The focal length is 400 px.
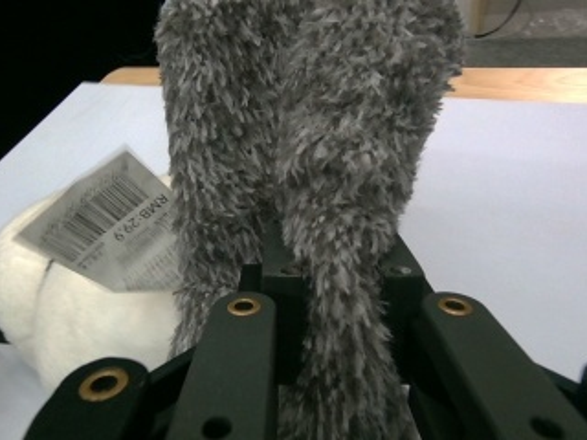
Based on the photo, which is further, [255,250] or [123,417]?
[255,250]

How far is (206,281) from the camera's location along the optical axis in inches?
4.07

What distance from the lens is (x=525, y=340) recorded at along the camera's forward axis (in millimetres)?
212

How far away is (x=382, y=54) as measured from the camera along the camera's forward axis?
0.081 meters

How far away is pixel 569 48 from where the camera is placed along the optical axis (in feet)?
4.079

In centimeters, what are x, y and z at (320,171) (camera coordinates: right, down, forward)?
(0.5, -1.0, 8.1)

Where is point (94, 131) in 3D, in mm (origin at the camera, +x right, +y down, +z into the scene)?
(-246, -110, 490)

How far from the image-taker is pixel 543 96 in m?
0.330

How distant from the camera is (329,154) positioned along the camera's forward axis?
8.0 centimetres

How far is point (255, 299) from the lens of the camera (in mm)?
74

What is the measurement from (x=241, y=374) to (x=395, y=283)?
3.5 cm

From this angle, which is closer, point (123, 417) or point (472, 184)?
point (123, 417)

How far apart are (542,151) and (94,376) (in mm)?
310

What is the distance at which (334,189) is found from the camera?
8.2 centimetres

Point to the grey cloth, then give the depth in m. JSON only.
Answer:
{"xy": [309, 138], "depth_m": 0.082}

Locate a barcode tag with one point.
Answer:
(105, 220)

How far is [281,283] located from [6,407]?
317mm

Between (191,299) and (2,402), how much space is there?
0.286m

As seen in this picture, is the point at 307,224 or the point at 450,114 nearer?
the point at 307,224
